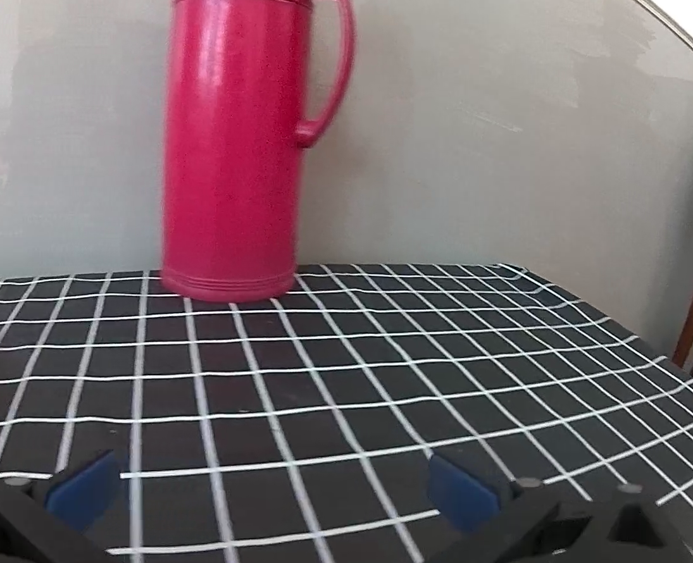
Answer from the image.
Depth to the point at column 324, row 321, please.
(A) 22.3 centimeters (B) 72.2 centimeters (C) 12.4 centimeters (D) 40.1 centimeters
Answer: (D)
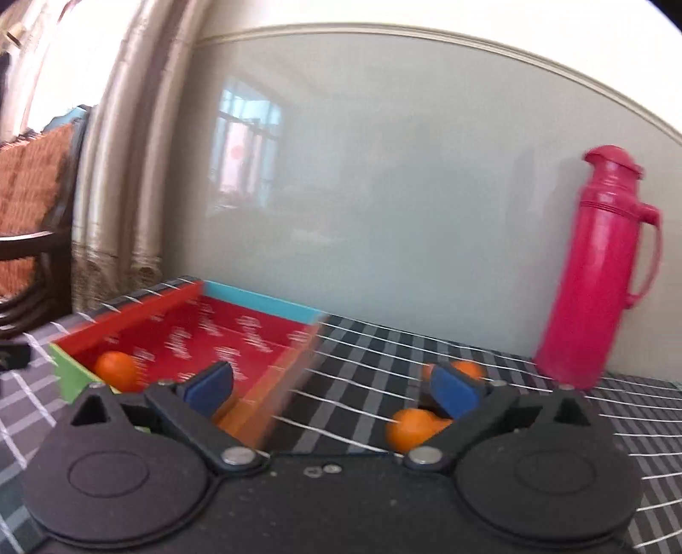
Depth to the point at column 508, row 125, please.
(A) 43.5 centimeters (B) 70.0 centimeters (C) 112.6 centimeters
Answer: (A)
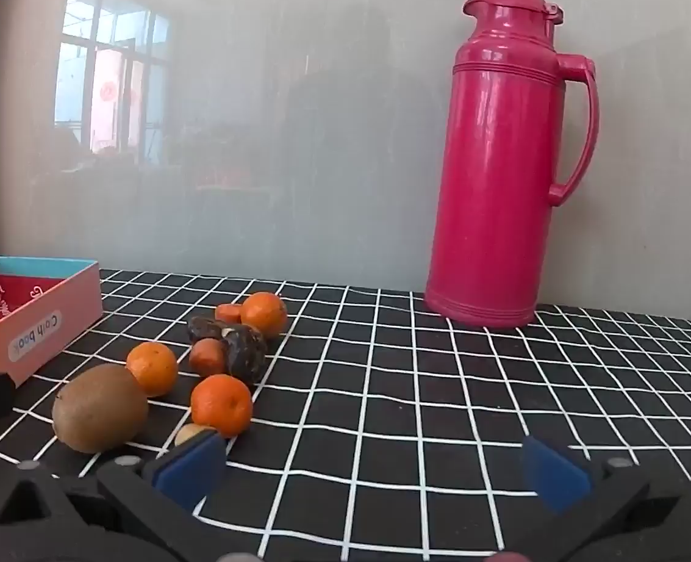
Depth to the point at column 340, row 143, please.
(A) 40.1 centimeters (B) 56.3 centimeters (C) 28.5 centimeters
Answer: (B)
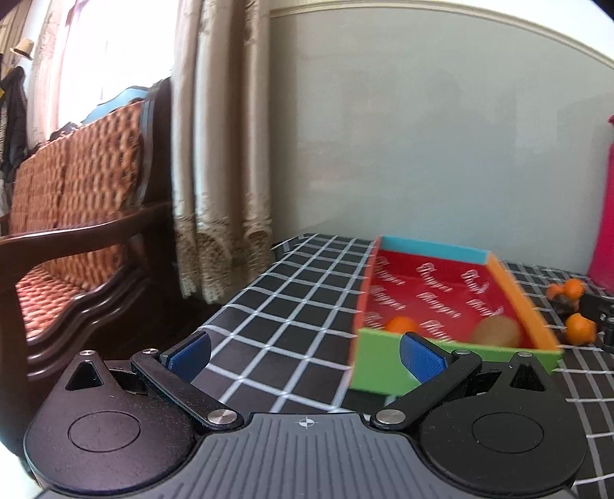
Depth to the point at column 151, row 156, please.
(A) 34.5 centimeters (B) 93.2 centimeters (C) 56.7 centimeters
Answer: (C)
